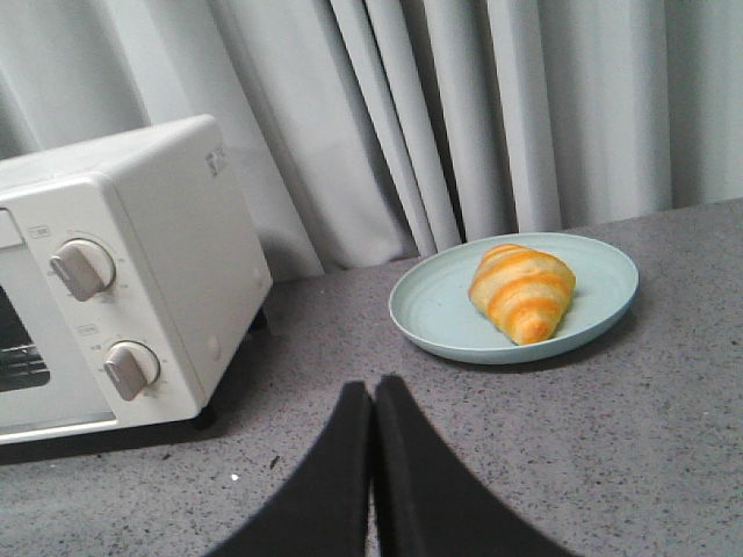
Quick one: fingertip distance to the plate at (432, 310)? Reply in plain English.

Something like 391 millimeters.

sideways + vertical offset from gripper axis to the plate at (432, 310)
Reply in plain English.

It's 55 millimeters to the right and 143 millimeters down.

